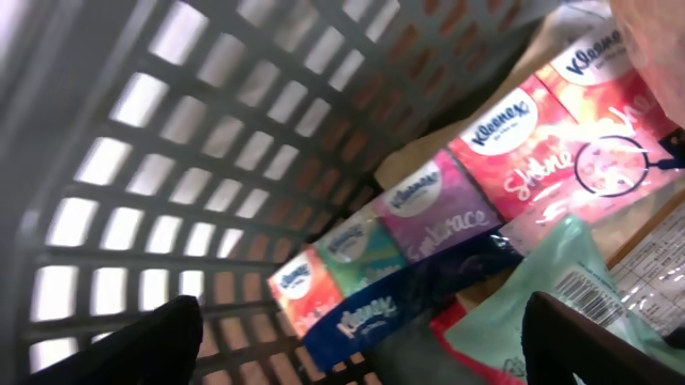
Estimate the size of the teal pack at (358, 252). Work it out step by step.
True span: about 4.0 cm
Endpoints: (340, 225), (377, 281)
Span in the image = sqrt((377 - 340)^2 + (281 - 225)^2) = 67 px
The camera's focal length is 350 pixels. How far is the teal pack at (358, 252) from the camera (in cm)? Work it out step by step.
Depth = focal length * true span / span in the image = 350 * 4.0 / 67 = 20.9 cm
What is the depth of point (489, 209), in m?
0.174
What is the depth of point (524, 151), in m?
0.167
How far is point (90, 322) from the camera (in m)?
0.171
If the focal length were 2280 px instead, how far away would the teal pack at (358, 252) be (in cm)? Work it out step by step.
Depth = focal length * true span / span in the image = 2280 * 4.0 / 67 = 136.1 cm
